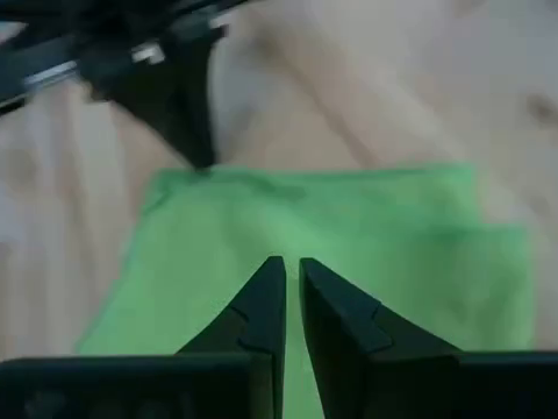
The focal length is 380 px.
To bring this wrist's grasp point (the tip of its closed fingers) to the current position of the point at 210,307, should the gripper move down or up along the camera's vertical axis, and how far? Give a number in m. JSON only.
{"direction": "down", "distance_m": 0.034}

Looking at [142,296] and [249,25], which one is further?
[249,25]

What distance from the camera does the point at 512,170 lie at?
161 millimetres

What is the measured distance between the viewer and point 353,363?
0.219 feet

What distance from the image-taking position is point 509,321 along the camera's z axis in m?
0.144

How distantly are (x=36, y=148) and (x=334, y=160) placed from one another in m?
0.307

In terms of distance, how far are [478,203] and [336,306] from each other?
0.116 m

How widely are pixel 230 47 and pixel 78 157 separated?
6.31 inches

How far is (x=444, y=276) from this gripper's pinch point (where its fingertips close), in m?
0.080

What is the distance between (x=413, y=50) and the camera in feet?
0.665

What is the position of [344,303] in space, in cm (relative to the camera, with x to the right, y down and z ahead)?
(1.3, 1.9, 7.6)

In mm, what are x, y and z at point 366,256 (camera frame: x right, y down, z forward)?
(40, 22, 176)

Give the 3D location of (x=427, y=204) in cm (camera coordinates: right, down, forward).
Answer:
(6.6, -0.2, 17.2)

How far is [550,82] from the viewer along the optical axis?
166 millimetres

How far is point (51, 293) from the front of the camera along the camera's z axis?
270 mm

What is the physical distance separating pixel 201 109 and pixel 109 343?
151 mm

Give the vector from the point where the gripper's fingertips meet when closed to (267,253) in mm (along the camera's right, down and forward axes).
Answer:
(-13, 4, 90)

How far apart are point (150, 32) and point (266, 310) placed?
0.529ft

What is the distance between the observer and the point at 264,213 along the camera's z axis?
8.25 inches

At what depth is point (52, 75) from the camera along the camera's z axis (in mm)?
166

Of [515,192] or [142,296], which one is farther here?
[142,296]

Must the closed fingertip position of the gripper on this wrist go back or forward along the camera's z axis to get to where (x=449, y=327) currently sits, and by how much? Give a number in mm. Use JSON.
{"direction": "forward", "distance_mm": 43}

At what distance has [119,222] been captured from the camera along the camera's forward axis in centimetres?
26.3

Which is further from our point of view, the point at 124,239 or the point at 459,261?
the point at 124,239

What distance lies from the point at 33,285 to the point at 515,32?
348 millimetres

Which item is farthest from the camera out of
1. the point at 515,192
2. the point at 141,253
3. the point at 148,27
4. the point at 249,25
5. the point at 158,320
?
the point at 249,25

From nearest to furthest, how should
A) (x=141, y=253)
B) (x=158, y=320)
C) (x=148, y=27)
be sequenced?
(x=148, y=27), (x=158, y=320), (x=141, y=253)
